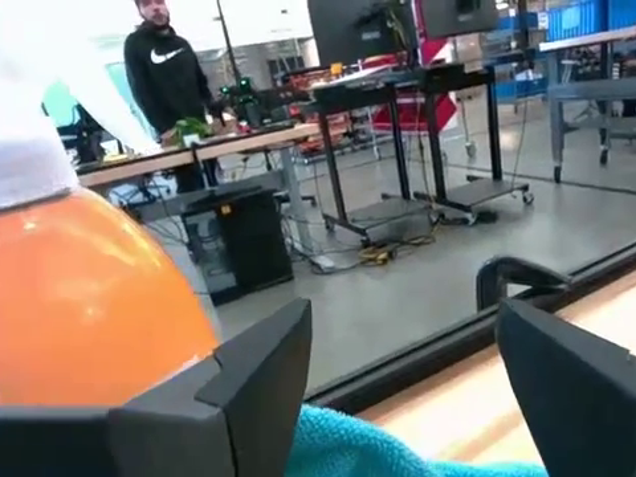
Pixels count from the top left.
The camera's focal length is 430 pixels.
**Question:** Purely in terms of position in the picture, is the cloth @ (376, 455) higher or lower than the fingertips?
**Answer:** lower

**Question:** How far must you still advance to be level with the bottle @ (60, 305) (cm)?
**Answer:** 1.2cm

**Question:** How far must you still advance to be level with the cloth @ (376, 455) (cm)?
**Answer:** 1.6cm

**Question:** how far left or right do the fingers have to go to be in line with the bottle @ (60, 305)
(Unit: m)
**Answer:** 0.099m to the left

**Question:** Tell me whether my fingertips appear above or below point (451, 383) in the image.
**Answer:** above

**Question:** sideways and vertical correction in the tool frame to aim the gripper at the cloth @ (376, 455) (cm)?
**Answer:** 0.7cm to the left and 6.2cm down

